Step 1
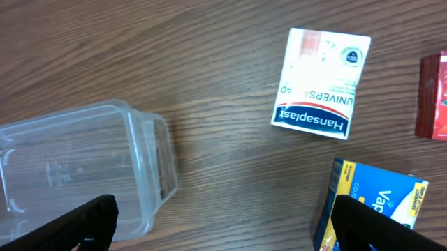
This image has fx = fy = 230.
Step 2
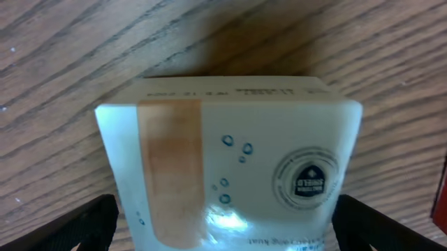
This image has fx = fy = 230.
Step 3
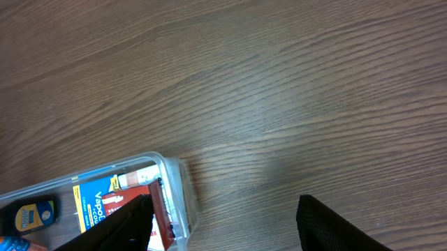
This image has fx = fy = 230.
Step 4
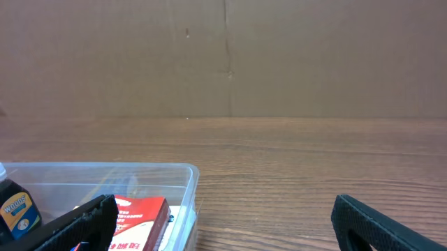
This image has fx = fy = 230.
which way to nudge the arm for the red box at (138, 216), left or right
left
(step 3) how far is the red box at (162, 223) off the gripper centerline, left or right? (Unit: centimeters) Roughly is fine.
left 7 cm
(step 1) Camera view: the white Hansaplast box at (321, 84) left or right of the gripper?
right
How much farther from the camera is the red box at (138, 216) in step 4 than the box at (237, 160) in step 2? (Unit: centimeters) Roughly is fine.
17 cm
